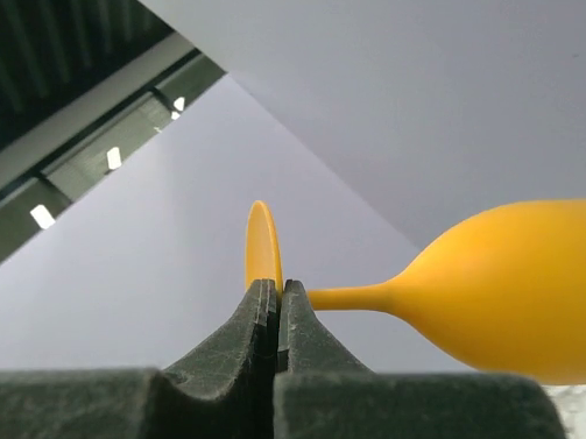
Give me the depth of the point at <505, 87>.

23.5 inches

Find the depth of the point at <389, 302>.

7.0 inches

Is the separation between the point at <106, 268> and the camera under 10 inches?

no

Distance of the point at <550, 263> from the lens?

6.4 inches

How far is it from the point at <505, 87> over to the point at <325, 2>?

11.3 inches

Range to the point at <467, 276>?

6.7 inches

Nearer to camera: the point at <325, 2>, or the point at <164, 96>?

the point at <325, 2>

